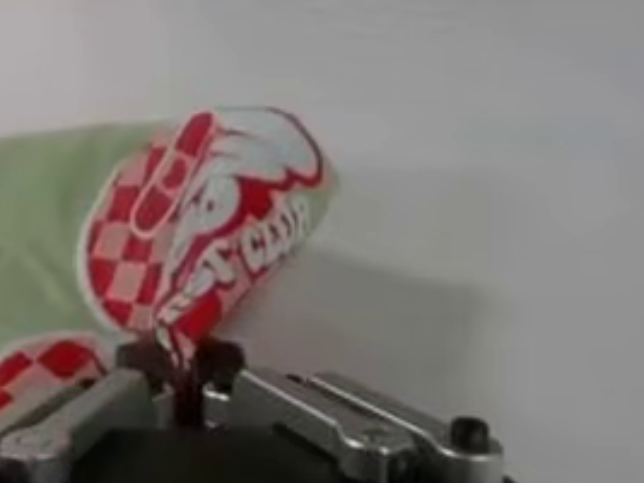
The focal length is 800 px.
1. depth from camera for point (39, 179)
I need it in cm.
30.8
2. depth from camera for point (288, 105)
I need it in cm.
35.7
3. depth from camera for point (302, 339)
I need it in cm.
25.4
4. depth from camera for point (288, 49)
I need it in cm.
39.5
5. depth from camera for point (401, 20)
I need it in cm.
39.3
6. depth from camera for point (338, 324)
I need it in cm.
25.6
